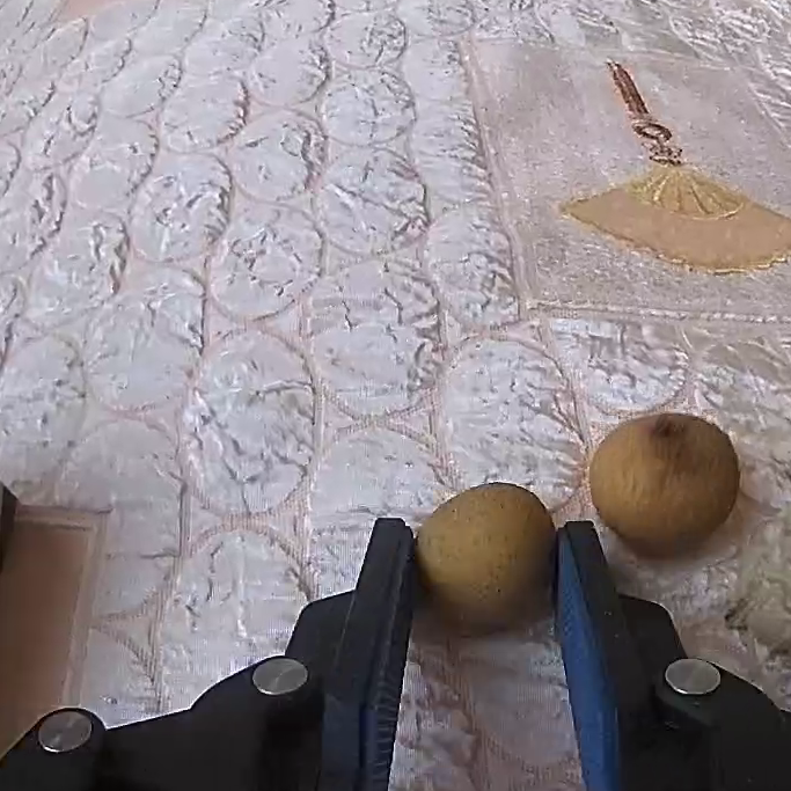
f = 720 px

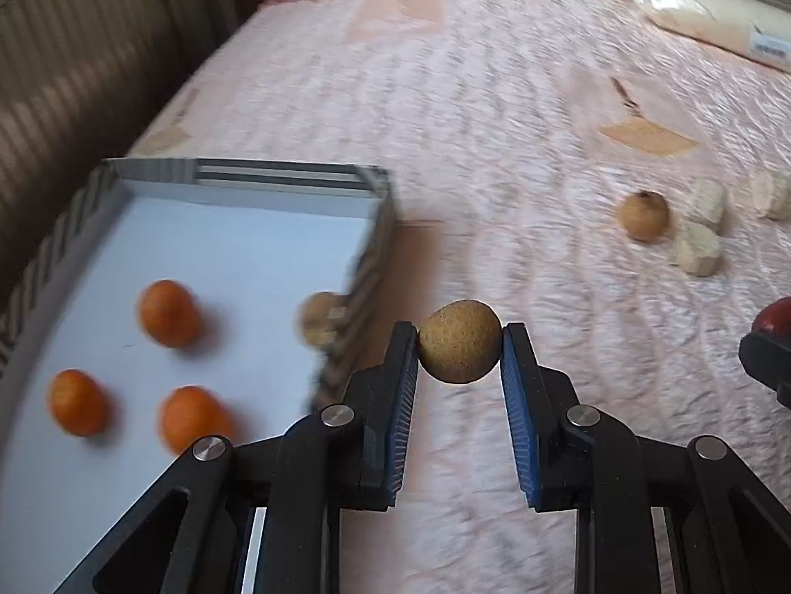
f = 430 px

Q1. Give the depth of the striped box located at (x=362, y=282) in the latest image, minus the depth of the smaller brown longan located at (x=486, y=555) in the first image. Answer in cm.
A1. 6.0 cm.

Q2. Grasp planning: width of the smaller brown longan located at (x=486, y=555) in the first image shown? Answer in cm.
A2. Approximately 2.2 cm.

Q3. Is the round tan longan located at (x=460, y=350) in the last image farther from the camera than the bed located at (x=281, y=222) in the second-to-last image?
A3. No.

